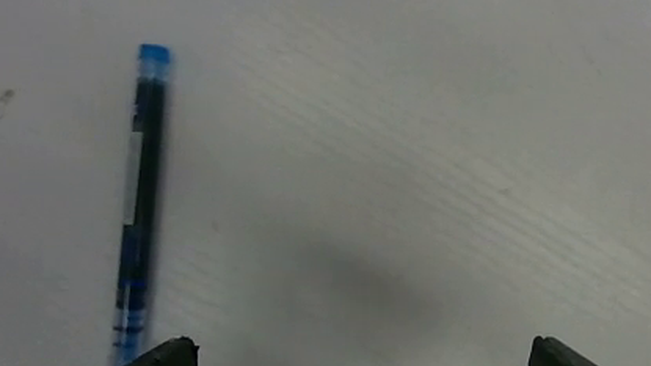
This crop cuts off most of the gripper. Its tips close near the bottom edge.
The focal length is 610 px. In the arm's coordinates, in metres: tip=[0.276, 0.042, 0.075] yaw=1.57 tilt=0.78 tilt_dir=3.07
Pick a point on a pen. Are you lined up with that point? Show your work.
Pen: pixel (152, 57)
Spot straight below the gripper: (365, 308)
Offset right in the picture ≈ -0.069 m
Offset up in the picture ≈ 0.083 m
Picture right, in the arm's axes = (cos(yaw), sin(yaw)) = (cos(1.57), sin(1.57)) = (0.001, 1.000)
Picture up, in the arm's axes = (-sin(yaw), cos(yaw)) = (-1.000, 0.001)
Move = offset right * picture right + offset up * picture up = -0.069 * (0.001, 1.000) + 0.083 * (-1.000, 0.001) = (-0.083, -0.069) m
Target = tip + move = (0.276, 0.042) + (-0.083, -0.069) = (0.193, -0.027) m
Length of the move = sqrt((-0.083)^2 + (-0.069)^2) = 0.108 m
Lined up (within 0.02 m)? 0.108 >= 0.02, so no
